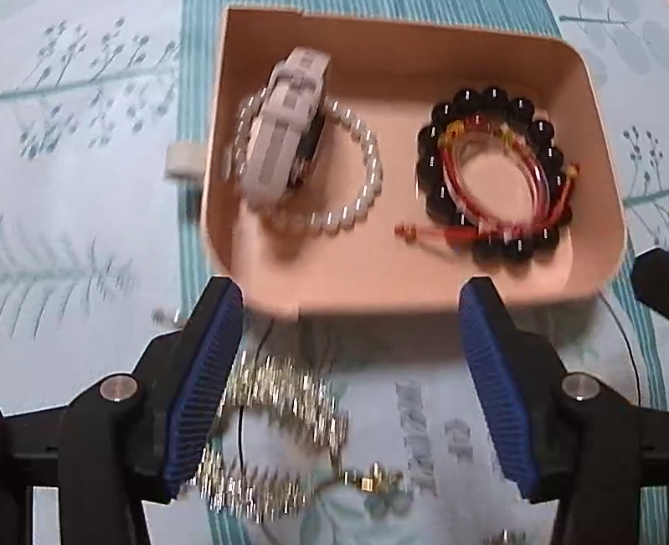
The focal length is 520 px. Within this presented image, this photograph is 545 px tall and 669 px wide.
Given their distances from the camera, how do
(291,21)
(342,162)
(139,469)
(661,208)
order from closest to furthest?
(139,469) < (291,21) < (342,162) < (661,208)

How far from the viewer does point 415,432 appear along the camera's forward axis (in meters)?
0.219

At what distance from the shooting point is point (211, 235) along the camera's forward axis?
0.183 m

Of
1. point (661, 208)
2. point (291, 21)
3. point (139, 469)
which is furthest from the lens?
point (661, 208)

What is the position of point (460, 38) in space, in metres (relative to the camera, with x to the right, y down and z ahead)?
(0.060, -0.108, 0.218)

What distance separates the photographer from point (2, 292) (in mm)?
209

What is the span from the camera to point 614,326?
0.239m

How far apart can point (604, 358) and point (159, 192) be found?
0.232 m

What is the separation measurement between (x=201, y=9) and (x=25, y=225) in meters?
0.151

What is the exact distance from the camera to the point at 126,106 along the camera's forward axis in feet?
0.770

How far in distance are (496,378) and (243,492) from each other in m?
0.150

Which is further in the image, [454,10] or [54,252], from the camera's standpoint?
[454,10]

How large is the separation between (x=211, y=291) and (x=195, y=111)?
0.153 metres

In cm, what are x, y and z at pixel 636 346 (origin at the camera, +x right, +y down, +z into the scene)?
(15.6, 4.7, 23.8)

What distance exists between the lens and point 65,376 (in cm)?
20.6

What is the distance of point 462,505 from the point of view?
21.4 centimetres

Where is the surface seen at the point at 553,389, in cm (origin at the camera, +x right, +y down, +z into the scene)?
(3.7, 2.2, 8.3)

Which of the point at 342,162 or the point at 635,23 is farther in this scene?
the point at 635,23

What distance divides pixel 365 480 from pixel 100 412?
6.22 inches

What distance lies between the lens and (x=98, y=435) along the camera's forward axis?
7.3 cm

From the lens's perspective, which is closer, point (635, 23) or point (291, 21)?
point (291, 21)

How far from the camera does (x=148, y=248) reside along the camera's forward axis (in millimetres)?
223

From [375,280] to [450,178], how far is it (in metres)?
0.057
